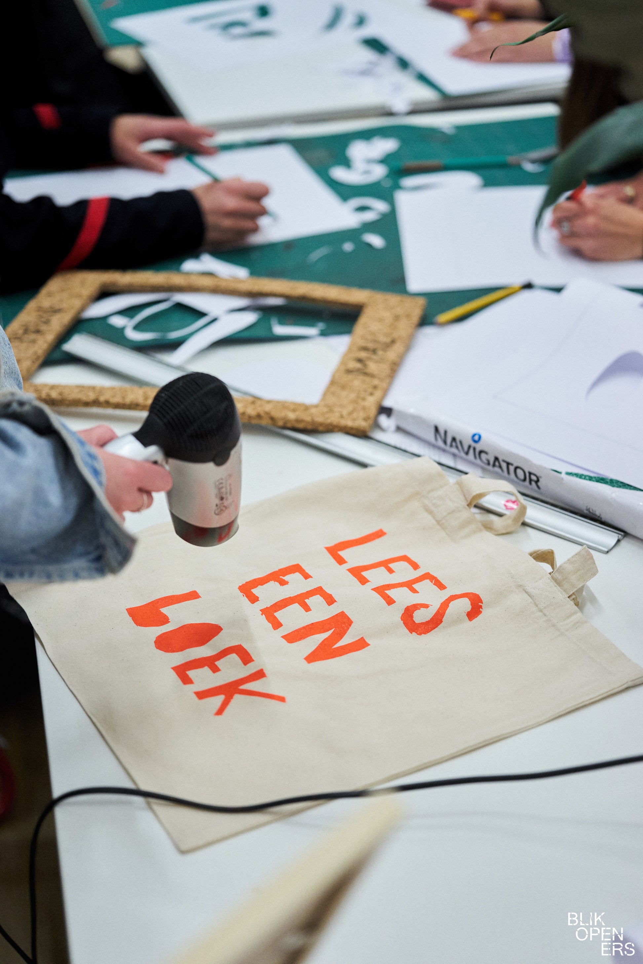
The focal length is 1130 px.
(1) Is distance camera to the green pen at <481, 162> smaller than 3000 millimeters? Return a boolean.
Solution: True
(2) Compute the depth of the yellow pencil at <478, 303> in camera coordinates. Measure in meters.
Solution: 1.379 meters.
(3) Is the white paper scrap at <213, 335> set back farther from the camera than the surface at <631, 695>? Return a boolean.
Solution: True
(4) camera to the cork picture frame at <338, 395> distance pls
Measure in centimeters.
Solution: 124.6 centimeters.
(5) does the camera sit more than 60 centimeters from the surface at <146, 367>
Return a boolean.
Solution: True
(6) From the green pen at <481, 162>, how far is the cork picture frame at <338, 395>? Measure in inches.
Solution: 25.0 inches.
